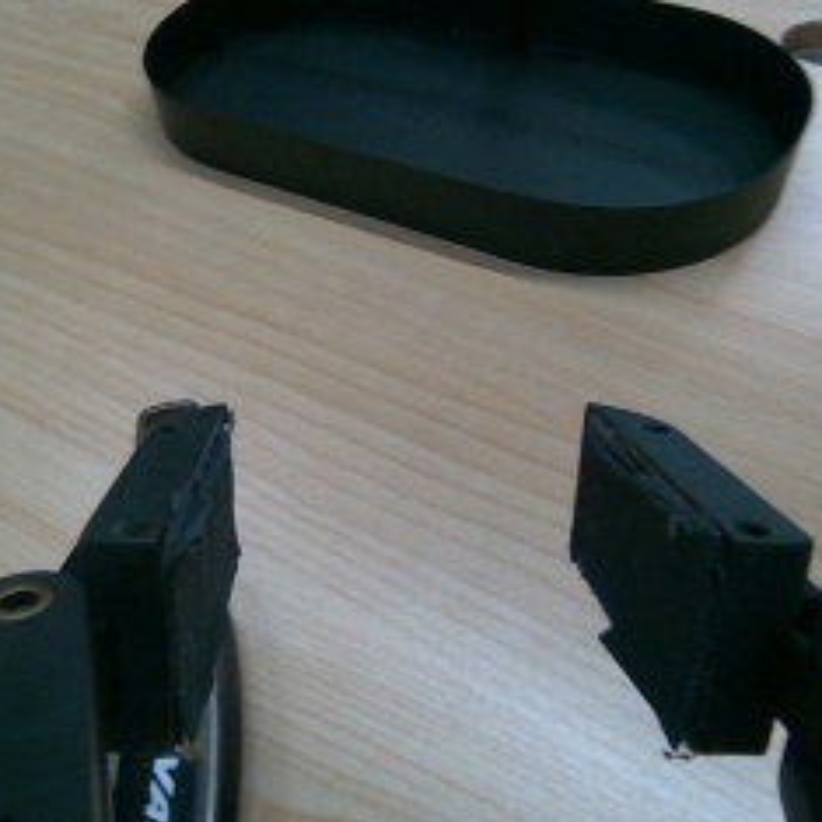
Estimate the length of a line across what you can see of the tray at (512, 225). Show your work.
Physical size ≈ 26.6 cm
Edges: (169, 138), (799, 138)
Apparent size = 799 - 169 = 630 px
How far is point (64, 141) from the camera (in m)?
0.375
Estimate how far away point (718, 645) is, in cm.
7.2
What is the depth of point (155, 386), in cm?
26.5
